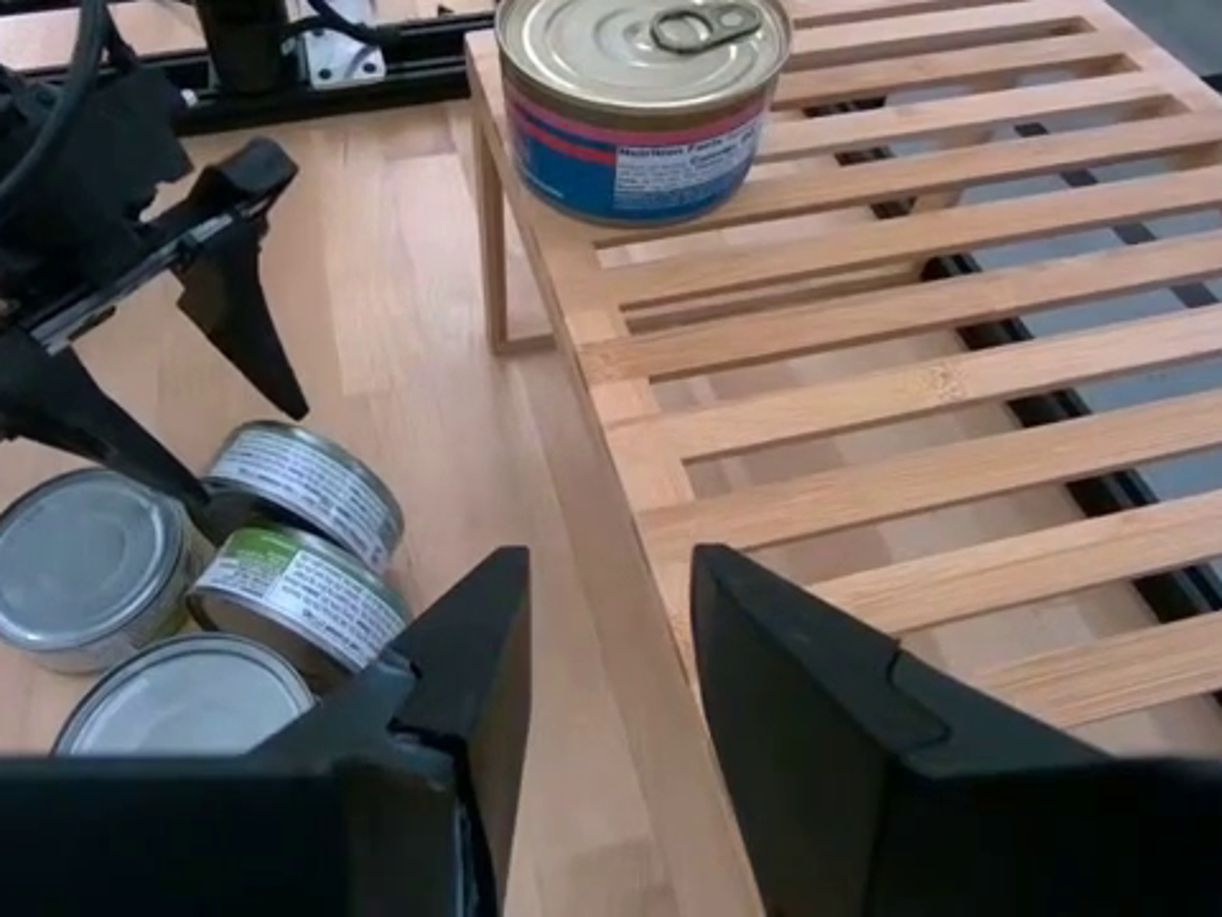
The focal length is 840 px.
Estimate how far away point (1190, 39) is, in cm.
190.3
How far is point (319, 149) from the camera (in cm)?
55.6
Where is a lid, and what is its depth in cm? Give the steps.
Pixel: (207, 691)
Edge pixels: (90, 694), (309, 694)
Span in the image = 309 - 90 = 219 px
Actual span ~ 7.3 cm
Depth = focal length * actual span / span in the image = 840 * 7.3 / 219 = 28.0 cm
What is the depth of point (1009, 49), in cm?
30.7
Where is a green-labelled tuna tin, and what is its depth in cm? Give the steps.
Pixel: (286, 594)
Edge pixels: (276, 647), (333, 545)
Span in the image = sqrt((333 - 276)**2 + (647 - 545)**2) = 117 px
Actual span ~ 4.0 cm
Depth = focal length * actual span / span in the image = 840 * 4.0 / 117 = 28.7 cm
